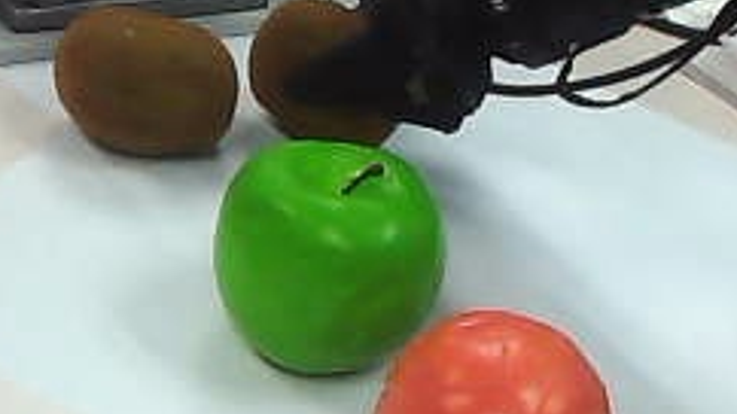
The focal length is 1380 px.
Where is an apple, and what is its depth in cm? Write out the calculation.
Location: (327, 226)
Edges: (328, 141), (328, 372)
Size in pixels = 372 − 141 = 231 px
Physical size ≈ 8.0 cm
Depth = focal length × physical size ÷ size in pixels = 1380 × 8.0 ÷ 231 = 47.8 cm
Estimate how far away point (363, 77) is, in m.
0.546
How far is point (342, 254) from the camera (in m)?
0.451
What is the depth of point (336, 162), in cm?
47.5
